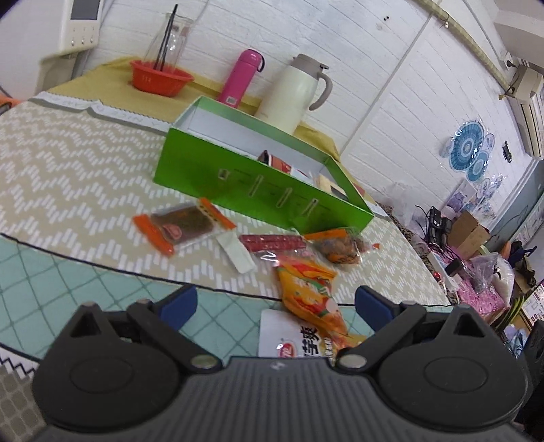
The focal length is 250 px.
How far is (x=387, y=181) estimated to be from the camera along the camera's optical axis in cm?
107.7

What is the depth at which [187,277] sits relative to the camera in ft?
0.624

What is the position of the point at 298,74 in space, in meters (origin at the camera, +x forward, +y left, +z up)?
(0.613, -0.048, 0.421)

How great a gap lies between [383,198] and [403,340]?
1.165m

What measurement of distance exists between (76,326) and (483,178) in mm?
1870

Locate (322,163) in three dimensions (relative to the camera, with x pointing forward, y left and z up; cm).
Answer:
(49.5, -8.4, 12.7)

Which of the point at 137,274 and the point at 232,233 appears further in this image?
the point at 232,233

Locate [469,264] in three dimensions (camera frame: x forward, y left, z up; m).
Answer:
(1.091, -1.029, -0.205)

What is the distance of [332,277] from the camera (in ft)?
0.910

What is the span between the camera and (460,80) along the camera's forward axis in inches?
30.99

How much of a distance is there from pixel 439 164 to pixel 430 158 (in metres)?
0.092

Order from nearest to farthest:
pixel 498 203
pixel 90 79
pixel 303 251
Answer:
pixel 303 251, pixel 90 79, pixel 498 203

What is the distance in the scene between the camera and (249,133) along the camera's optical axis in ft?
1.434

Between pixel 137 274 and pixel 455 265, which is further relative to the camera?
pixel 455 265

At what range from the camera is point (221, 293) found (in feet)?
0.647

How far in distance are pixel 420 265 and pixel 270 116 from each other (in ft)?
1.808

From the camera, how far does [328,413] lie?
4.1 cm

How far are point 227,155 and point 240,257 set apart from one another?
0.345 feet

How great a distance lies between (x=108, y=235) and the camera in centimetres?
17.4

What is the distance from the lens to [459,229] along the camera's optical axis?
4.315 feet

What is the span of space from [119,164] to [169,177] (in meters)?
0.070

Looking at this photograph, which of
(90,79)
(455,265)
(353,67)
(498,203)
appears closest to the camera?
(90,79)

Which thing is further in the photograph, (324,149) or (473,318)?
(324,149)
